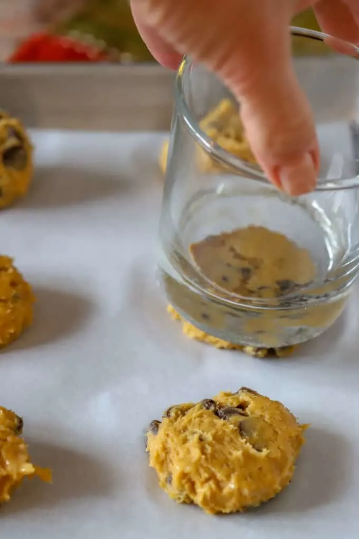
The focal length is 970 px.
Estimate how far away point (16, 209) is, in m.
0.408
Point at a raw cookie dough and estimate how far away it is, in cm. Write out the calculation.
Position in the image: (225, 451)
Endpoints: (149, 461), (303, 440)
Size in pixels = √((303 - 149)² + (461 - 440)²) = 155 px
Physical size ≈ 5.0 cm
Depth = focal length · physical size / size in pixels = 970 · 5.0 / 155 = 31.3 cm
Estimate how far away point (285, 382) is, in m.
0.353
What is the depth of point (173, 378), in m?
0.352
